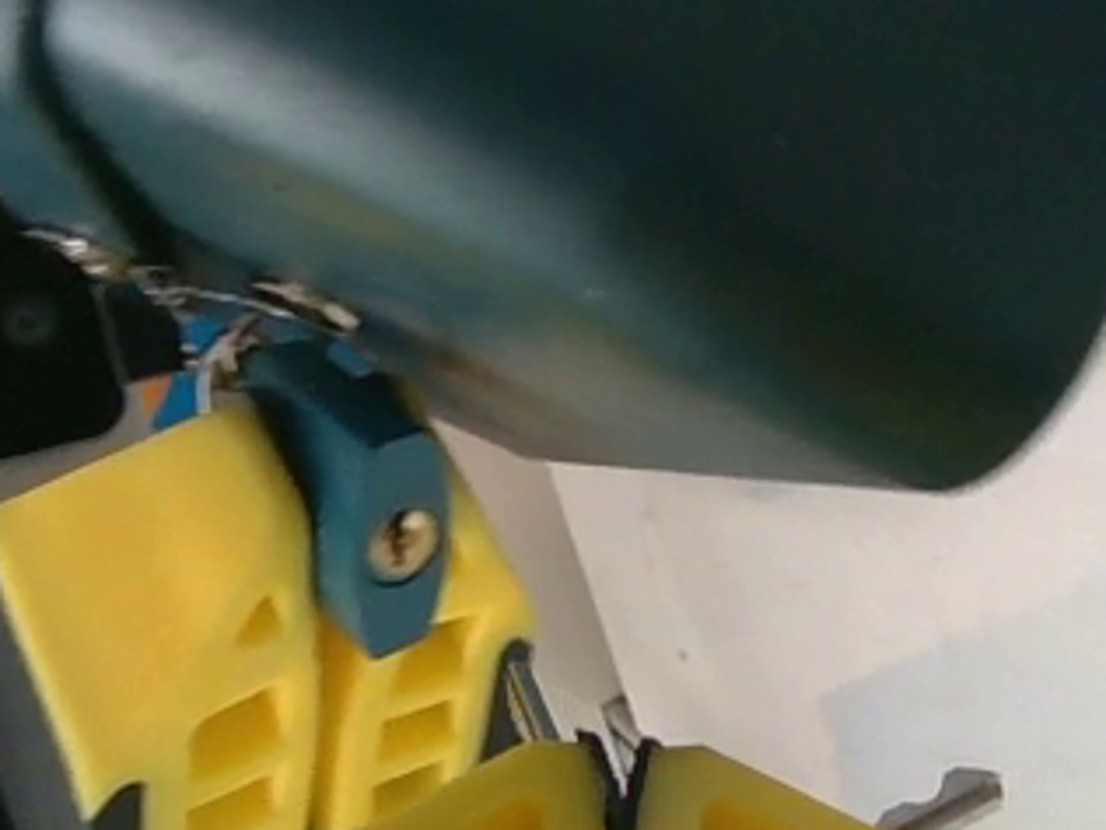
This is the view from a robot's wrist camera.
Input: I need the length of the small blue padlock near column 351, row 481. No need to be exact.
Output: about 3 centimetres
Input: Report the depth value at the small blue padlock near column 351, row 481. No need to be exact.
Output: about 13 centimetres
